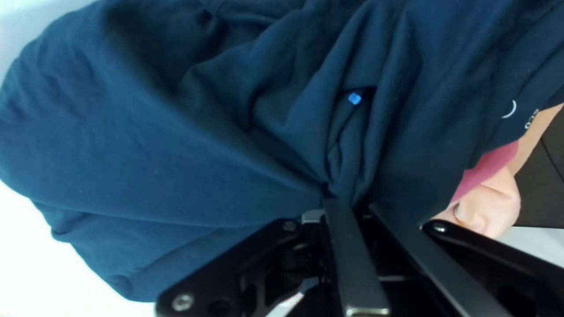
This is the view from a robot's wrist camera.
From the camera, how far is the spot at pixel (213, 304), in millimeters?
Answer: Approximately 82 millimeters.
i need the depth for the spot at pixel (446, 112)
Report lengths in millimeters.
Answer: 144 millimeters.
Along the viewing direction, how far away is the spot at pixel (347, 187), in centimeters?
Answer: 14.5 centimeters or so.
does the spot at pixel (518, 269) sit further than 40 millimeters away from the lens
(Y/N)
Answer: Y.
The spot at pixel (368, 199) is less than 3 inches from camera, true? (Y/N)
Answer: N.
